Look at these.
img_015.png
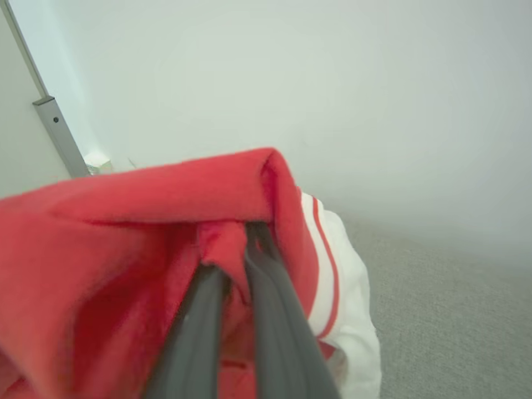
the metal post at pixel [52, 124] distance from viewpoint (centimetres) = 57
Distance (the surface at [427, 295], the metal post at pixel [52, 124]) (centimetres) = 77
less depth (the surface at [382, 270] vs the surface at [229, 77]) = surface at [382, 270]
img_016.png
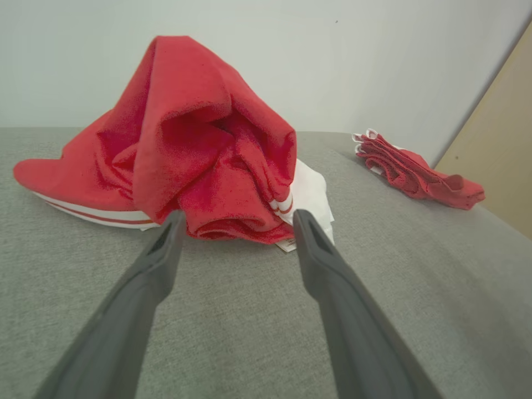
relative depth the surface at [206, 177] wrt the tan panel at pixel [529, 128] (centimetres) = -85
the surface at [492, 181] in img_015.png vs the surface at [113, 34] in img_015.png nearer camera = surface at [492, 181] in img_015.png
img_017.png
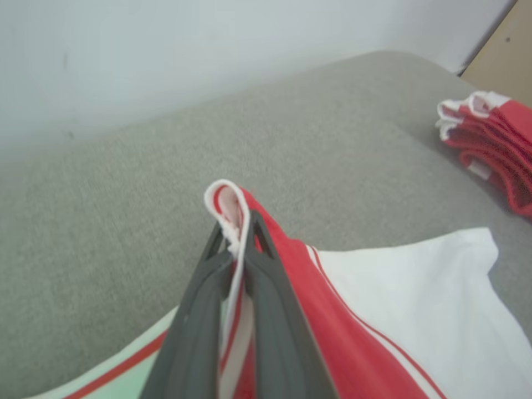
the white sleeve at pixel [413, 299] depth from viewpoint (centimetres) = 16
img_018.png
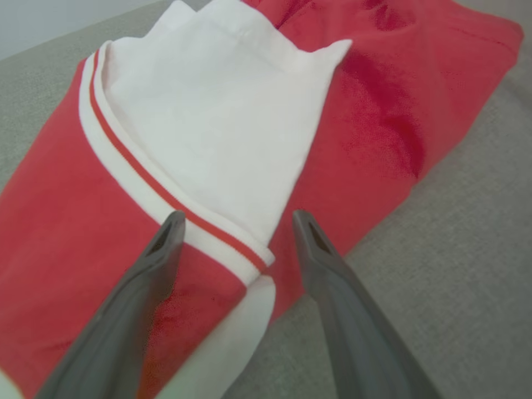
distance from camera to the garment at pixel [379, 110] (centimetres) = 15
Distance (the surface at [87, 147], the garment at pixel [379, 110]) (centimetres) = 14
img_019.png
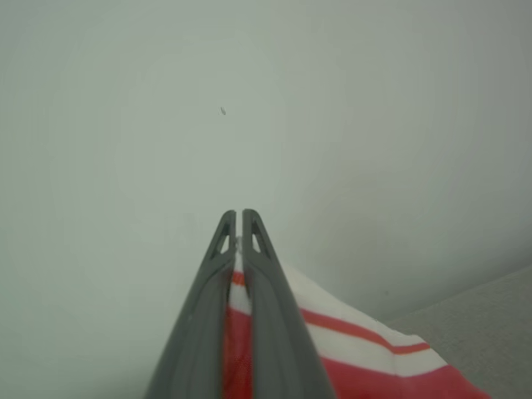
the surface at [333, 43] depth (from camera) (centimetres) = 30
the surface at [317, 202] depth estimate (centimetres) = 36
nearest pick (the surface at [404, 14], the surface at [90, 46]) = surface at [90, 46]
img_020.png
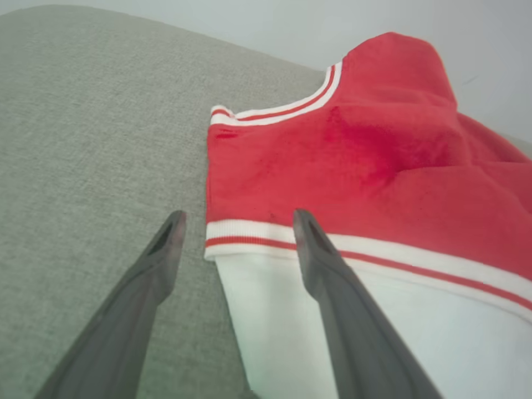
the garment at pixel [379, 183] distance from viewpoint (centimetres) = 17
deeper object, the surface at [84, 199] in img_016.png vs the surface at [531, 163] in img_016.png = surface at [531, 163] in img_016.png
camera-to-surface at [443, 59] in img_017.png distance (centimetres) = 87
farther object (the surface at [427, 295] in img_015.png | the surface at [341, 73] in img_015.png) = surface at [341, 73] in img_015.png
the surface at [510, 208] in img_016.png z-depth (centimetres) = 108
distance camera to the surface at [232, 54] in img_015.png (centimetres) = 41
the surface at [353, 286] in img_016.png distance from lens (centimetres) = 8
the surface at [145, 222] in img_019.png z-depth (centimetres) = 32
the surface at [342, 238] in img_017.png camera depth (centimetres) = 18
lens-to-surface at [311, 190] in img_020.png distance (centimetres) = 15
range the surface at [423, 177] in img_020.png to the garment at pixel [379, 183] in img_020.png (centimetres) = 2
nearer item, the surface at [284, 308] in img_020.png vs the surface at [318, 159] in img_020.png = surface at [284, 308] in img_020.png
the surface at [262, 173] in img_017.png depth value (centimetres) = 20
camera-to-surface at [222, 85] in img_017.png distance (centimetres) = 42
